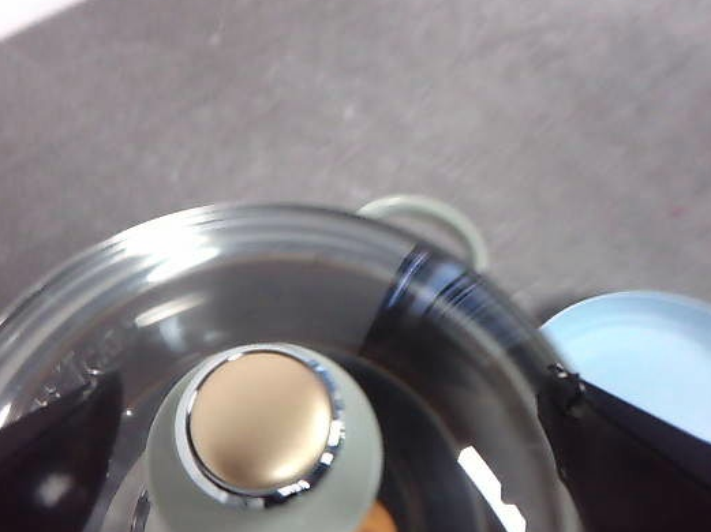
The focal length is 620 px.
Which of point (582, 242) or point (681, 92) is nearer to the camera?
point (582, 242)

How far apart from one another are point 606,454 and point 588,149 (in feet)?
1.460

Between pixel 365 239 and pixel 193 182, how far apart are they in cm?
22.3

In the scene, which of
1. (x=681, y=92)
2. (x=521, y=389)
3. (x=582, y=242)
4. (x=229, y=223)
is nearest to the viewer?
(x=521, y=389)

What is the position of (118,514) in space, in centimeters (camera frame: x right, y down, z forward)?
(-11.3, 11.8, 29.3)

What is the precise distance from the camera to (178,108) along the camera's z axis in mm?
498

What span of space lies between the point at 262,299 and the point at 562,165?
1.012ft

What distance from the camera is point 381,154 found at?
489 mm

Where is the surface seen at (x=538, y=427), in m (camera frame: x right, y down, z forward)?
(0.071, 0.063, 0.243)

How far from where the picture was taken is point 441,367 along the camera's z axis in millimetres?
290

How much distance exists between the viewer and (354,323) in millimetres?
299

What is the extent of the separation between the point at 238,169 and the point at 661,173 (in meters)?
0.332

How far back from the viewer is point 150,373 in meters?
0.277

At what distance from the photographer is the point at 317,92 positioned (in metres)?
0.522

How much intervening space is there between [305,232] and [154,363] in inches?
3.53

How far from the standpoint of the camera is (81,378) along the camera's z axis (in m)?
0.252

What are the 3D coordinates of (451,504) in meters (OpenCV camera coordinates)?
(0.045, 0.113, 0.296)

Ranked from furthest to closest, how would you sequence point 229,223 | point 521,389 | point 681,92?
1. point 681,92
2. point 229,223
3. point 521,389

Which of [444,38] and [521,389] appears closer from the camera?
[521,389]

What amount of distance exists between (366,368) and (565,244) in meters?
0.214

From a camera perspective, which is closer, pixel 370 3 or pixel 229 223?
pixel 229 223

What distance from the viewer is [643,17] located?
61.3 cm

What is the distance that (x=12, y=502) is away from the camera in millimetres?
91
